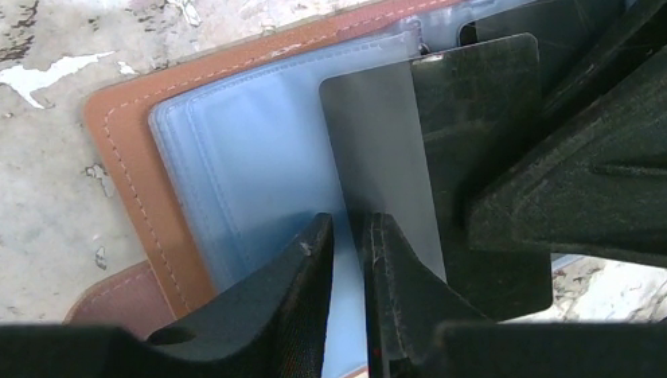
sensor-to-card holder @ (124, 110) distance: 12.7 centimetres
measured depth of pixel (418, 96): 14.2 centimetres
less depth (pixel (437, 174) vs pixel (221, 299)): Pixel (221, 299)
camera range to pixel (397, 27): 14.2 centimetres
pixel (218, 2) distance to camera: 12.8 centimetres
line length the card holder @ (124, 110) to pixel (221, 299): 5.5 centimetres
camera depth of pixel (463, 12): 14.5 centimetres
pixel (441, 375) distance to camera: 3.6 centimetres
